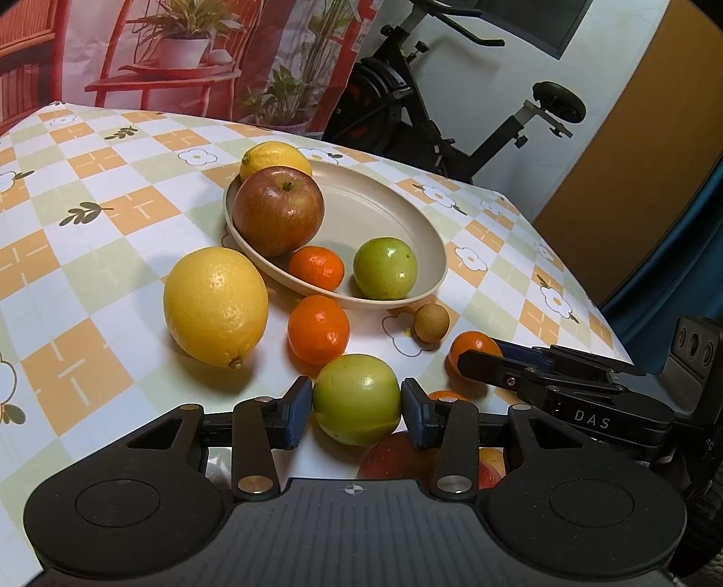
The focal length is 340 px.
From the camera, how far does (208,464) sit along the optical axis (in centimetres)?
13.3

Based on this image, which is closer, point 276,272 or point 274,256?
point 276,272

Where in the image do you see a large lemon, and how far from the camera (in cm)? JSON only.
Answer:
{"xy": [216, 306], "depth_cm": 14.6}

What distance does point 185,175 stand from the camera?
0.28 meters

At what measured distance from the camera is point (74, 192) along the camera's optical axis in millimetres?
211

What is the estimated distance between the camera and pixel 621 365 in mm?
206

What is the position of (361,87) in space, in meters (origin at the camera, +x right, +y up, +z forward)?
(0.029, 0.889, 1.177)

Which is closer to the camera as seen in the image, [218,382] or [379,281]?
[218,382]

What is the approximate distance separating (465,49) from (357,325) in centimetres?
152.6

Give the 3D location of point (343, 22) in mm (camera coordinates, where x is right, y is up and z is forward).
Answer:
(-38, 976, 860)

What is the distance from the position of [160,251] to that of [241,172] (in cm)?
9.2

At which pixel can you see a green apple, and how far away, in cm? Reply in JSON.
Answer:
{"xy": [384, 267], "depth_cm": 22.7}

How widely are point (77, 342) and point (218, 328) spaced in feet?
0.32

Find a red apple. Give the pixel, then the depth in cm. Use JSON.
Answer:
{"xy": [278, 210], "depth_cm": 20.1}

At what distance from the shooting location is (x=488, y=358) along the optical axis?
198 mm

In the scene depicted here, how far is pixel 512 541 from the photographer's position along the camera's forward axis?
4.1 cm

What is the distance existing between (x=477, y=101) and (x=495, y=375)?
1449 mm

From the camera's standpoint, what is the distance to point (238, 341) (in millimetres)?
152

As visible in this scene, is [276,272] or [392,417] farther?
[276,272]

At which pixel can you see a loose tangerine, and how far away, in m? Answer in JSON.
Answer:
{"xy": [319, 330], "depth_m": 0.184}

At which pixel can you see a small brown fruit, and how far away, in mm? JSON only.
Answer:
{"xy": [432, 322], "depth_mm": 237}

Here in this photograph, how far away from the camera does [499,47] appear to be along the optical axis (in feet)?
3.38

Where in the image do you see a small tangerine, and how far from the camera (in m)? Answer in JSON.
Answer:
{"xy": [316, 267], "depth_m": 0.216}
